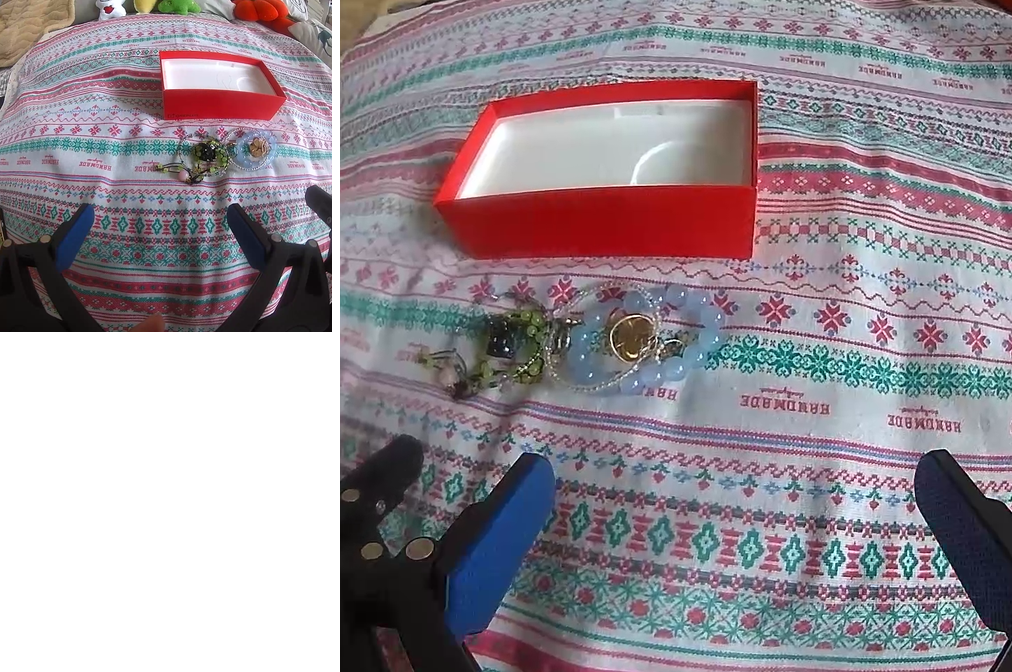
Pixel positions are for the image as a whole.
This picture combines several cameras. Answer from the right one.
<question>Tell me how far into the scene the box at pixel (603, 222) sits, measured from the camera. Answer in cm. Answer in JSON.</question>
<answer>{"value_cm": 21.3}</answer>
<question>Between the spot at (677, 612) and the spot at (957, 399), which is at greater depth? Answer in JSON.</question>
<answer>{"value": "spot at (957, 399)"}</answer>
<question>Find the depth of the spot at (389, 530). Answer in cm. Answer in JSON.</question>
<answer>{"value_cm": 17.2}</answer>
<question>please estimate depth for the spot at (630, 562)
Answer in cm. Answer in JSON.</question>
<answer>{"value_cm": 15.5}</answer>
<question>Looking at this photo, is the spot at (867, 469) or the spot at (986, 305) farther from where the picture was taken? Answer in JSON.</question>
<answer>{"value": "spot at (986, 305)"}</answer>
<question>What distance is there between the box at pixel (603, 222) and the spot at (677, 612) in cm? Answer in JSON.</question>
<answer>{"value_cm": 18.2}</answer>
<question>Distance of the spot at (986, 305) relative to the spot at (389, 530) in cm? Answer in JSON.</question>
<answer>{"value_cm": 34.9}</answer>
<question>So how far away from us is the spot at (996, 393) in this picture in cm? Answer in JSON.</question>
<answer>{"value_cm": 17.6}</answer>
